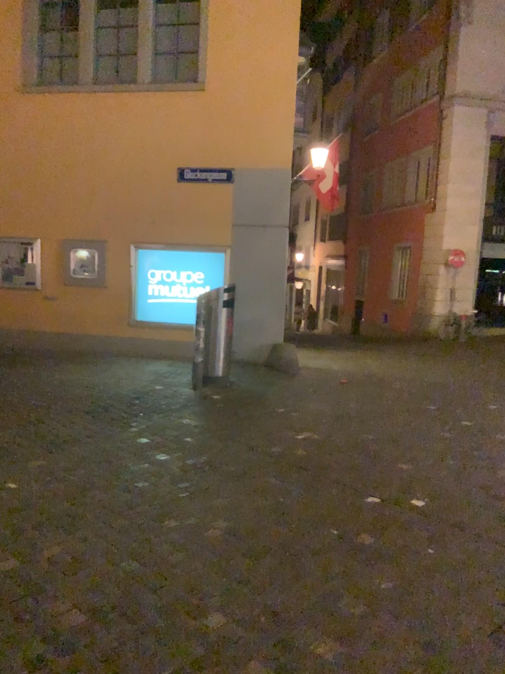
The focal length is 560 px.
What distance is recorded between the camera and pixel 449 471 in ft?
14.1

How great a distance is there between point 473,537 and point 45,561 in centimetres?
234

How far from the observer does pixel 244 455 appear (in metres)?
4.47

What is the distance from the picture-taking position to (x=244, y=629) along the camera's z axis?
2.33 meters

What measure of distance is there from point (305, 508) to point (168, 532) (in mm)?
890

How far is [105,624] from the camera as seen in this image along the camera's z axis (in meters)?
2.33

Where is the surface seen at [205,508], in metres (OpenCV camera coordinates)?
(-0.29, 1.10, 3.46)

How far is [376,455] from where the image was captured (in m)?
4.56

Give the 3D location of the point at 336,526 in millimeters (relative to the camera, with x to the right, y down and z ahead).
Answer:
(497, 1149, 3283)

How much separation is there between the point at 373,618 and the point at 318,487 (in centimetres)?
146

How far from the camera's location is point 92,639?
224 cm

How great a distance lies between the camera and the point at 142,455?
436cm

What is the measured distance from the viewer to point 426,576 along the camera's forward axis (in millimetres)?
2777

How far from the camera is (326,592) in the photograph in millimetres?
2607

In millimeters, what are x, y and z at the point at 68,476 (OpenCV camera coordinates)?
(-1256, 1007, 3857)
